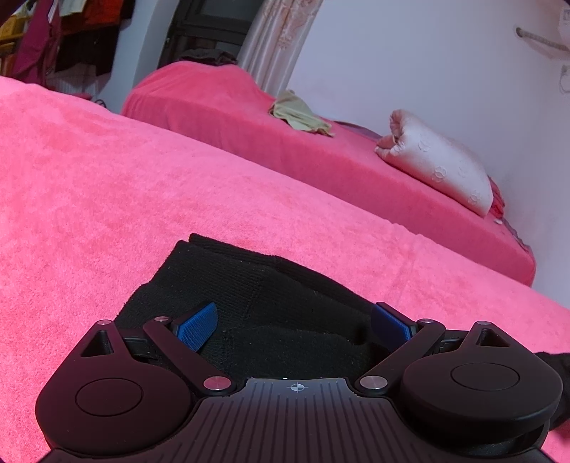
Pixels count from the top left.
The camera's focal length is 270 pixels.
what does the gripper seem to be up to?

it looks like it's handling or folding a piece of dark clothing or cloth on the bed.

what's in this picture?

a black gripper with blue pads is over a bed with a pink cover, with some dark fabric lying on it and a light pillow and a greenish cloth on a pink-covered surface further back.

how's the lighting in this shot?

it's bright and evenly lit, with pale, washed-out walls.

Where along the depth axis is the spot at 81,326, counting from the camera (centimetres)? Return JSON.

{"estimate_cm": 11.3}

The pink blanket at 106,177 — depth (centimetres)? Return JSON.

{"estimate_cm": 21.0}

